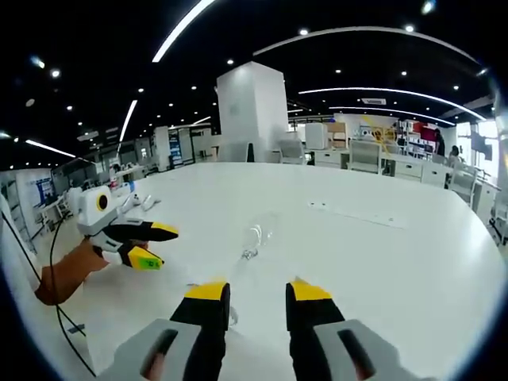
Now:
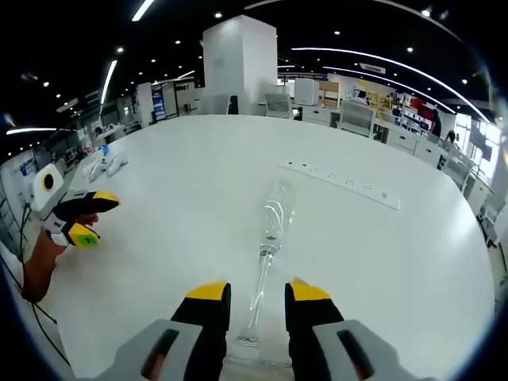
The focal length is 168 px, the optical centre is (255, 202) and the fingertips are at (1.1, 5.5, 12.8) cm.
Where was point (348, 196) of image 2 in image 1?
[358, 224]
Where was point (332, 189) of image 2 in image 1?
[342, 219]
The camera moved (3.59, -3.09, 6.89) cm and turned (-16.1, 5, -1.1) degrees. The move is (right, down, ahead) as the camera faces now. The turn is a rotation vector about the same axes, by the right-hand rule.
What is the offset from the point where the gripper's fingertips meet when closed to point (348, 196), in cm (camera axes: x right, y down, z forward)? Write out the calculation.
Match in image 1: (358, 224)
Lens distortion: too large to triangulate
Estimated depth ≈ 28.8 cm
Right of the camera ≈ 17.9 cm
Down from the camera ≈ -1.2 cm
From the fingertips = (right, down, depth) − fingertips = (17.9, -1.2, 28.8) − (1.1, 5.5, 12.8) = (16.8, -6.7, 16.0) cm
Is that point where the fingertips would close? no
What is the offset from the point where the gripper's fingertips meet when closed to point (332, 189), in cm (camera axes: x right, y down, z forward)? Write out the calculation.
Match in image 1: (342, 219)
Lens distortion: too large to triangulate
Estimated depth ≈ 30.9 cm
Right of the camera ≈ 15.3 cm
Down from the camera ≈ -2.6 cm
From the fingertips = (right, down, depth) − fingertips = (15.3, -2.6, 30.9) − (1.1, 5.5, 12.8) = (14.2, -8.1, 18.1) cm
Is that point where the fingertips would close? no
